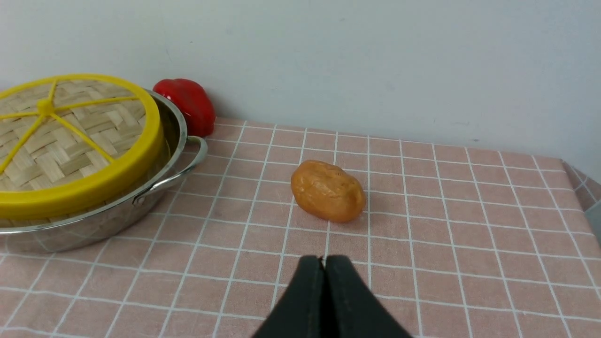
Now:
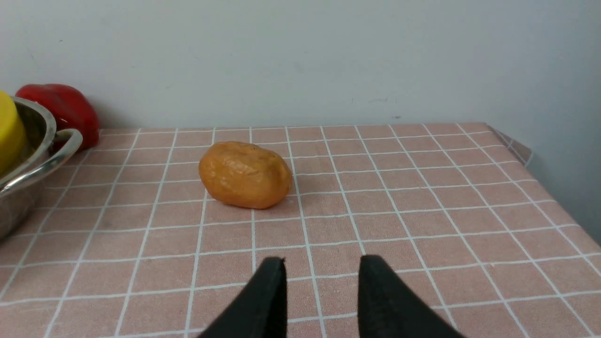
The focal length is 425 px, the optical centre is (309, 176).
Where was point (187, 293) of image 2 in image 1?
[272, 287]
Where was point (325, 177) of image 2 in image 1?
[395, 198]
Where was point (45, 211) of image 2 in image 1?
[172, 193]
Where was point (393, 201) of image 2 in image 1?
[451, 233]
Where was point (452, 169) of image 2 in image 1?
[515, 208]
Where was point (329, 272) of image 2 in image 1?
[383, 292]
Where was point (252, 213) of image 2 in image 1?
[328, 224]
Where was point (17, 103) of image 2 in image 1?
[158, 103]
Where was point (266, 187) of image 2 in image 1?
[343, 209]
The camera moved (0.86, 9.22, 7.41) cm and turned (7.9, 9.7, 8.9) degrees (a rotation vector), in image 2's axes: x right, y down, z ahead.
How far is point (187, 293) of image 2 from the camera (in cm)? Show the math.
Match in image 1: (272, 287)
Lens distortion: small
Corrected for the turn = (272, 287) rotated by (-7.9, -9.7, -8.9) degrees = (218, 367)
Shift in y = 367 - 293 = 74 px
Pixels from centre = 367 - 176 = 191 px
Depth = (focal length × move down - pixels from centre × move ahead) / shift = (425 × 9.22 - 191 × 7.41) / 74 = (3918.5 - 1415.31) / 74 = 2503.19 / 74 = 33.8 cm
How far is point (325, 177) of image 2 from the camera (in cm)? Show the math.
Match in image 1: (395, 198)
Lens distortion: small
Corrected for the turn = (395, 198) rotated by (-7.9, -9.7, -8.9) degrees = (330, 248)
Shift in y = 248 - 177 = 71 px
Pixels from centre = 248 - 176 = 72 px
Depth = (focal length × move down - pixels from centre × move ahead) / shift = (425 × 9.22 - 72 × 7.41) / 71 = (3918.5 - 533.52) / 71 = 3384.98 / 71 = 47.7 cm
